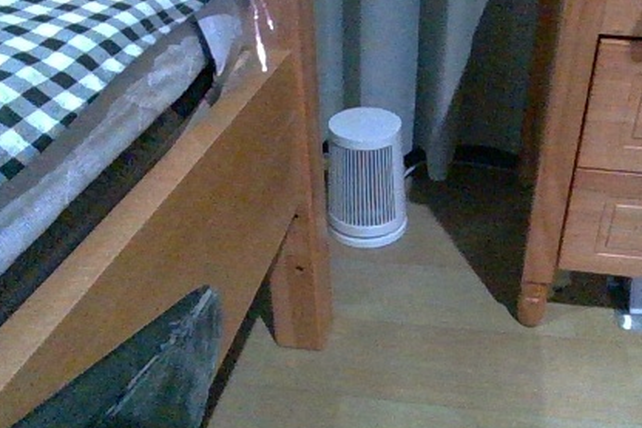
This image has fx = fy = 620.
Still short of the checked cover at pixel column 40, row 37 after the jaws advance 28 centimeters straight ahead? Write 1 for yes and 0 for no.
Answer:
0
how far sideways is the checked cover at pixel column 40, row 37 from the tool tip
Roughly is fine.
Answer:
18 centimeters to the left.
